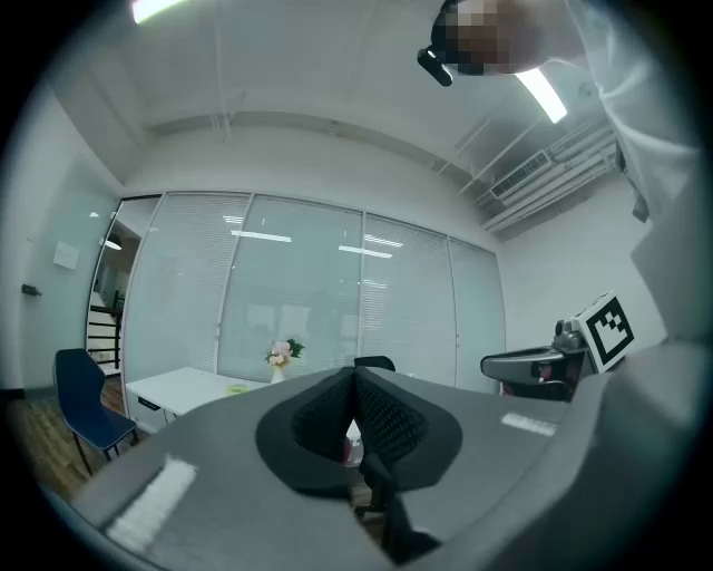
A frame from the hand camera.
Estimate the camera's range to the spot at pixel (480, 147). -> Looks like 153.4 centimeters.
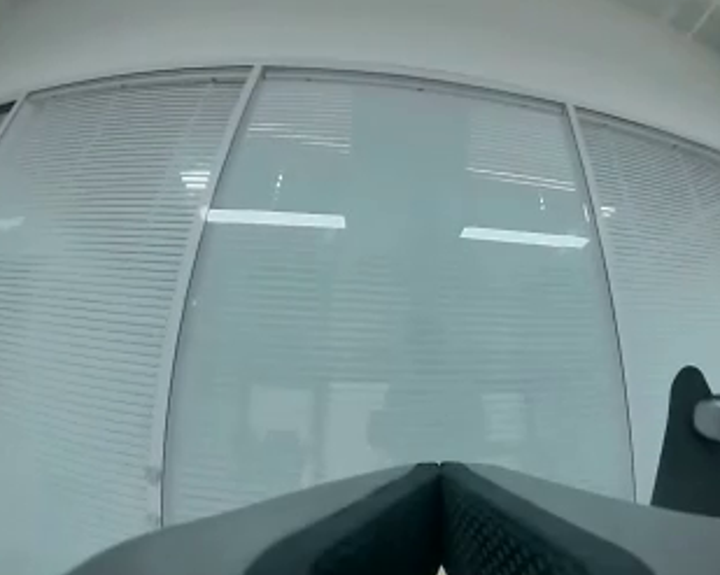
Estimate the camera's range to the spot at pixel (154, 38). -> Looks like 117.7 centimeters.
